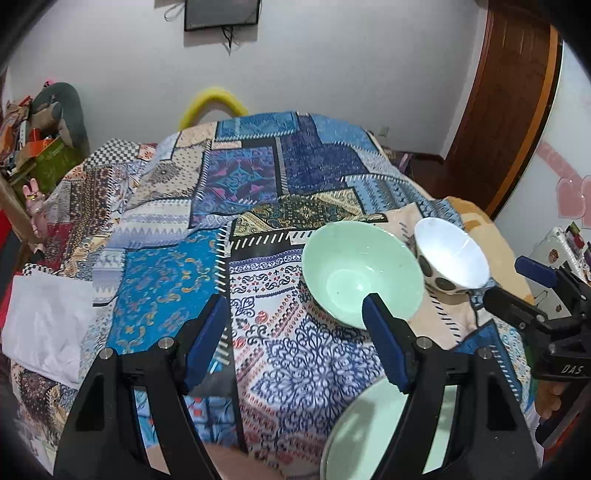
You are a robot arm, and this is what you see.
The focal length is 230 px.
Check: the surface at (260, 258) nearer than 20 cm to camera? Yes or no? No
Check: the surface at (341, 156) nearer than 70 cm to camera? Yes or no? Yes
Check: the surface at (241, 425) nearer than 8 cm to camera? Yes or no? No
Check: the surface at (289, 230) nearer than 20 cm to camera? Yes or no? No
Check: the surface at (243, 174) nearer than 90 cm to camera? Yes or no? Yes
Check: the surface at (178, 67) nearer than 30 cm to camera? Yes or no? No
